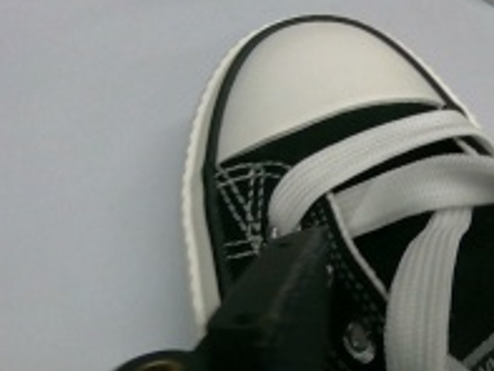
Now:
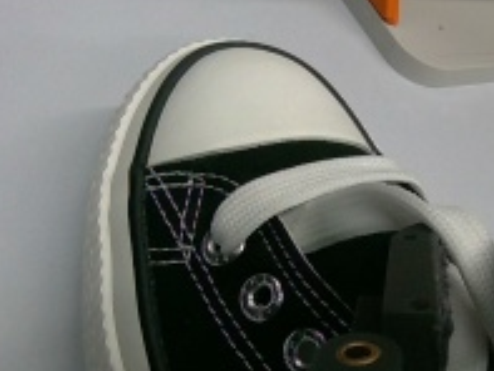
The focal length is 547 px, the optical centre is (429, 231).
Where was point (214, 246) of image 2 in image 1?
[276, 234]
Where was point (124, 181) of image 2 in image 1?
[199, 182]
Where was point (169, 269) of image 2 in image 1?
[242, 261]
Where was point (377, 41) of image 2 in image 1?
out of view
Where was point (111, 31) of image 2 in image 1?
[205, 35]
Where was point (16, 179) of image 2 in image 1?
[137, 190]
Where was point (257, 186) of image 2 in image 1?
[305, 166]
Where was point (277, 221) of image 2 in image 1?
[325, 201]
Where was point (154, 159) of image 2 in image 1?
[221, 156]
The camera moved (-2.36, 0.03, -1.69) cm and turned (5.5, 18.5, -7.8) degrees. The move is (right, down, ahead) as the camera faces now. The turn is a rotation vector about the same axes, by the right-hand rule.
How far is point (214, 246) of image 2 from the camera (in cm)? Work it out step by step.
Same point in image 1: (276, 234)
Lens distortion: small
With the camera's turn undone = (276, 234) rotated by (-5.5, -18.5, 7.8) degrees = (55, 254)
Shift in x = 55 − 214 = -159 px
Pixels from centre = 55 − 429 = -374 px
Depth = (focal length × move right − pixels from centre × move ahead) ÷ shift = (547 × (-2.36) − (-374) × (-1.69)) ÷ (-159) = (-1290.92 − 632.06) ÷ (-159) = -1922.98 ÷ (-159) = 12.1 cm
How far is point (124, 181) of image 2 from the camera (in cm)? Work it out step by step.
Same point in image 1: (199, 182)
Lens distortion: small
With the camera's turn undone = (199, 182) rotated by (-5.5, -18.5, 7.8) degrees = (-40, 179)
Shift in x = -40 − 124 = -164 px
Pixels from centre = -40 − 429 = -469 px
Depth = (focal length × move right − pixels from centre × move ahead) ÷ shift = (547 × (-2.36) − (-469) × (-1.69)) ÷ (-164) = (-1290.92 − 792.61) ÷ (-164) = -2083.53 ÷ (-164) = 12.7 cm
